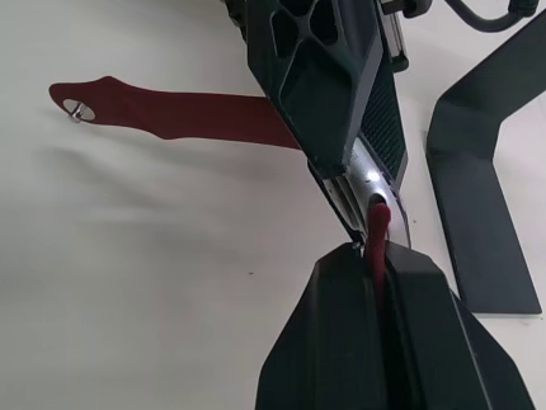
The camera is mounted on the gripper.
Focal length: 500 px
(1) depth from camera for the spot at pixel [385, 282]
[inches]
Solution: Estimated at 3.0 in.
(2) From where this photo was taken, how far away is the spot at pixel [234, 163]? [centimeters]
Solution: Approximately 20.8 cm.
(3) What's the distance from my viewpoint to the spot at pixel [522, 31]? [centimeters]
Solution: I'd say 22.5 cm.
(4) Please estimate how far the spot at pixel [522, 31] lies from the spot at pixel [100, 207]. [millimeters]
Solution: They're about 201 mm apart.
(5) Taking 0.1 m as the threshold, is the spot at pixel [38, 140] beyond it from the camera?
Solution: yes
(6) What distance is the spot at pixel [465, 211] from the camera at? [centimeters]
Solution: That's 26.7 cm.
